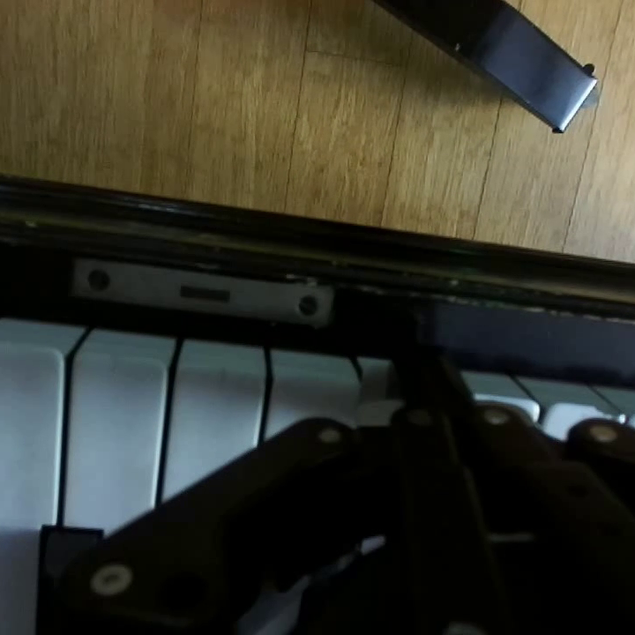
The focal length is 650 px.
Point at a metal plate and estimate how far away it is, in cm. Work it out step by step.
Pixel: (206, 294)
Opposite edges: (74, 277), (332, 307)
Size in the image = √((332 - 74)² + (307 - 277)²) = 260 px
Physical size ≈ 6.8 cm
Distance = focal length · physical size / size in the image = 650 · 6.8 / 260 = 17.0 cm
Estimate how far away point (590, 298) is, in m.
0.190
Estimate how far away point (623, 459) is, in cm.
11.2
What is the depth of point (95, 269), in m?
0.167
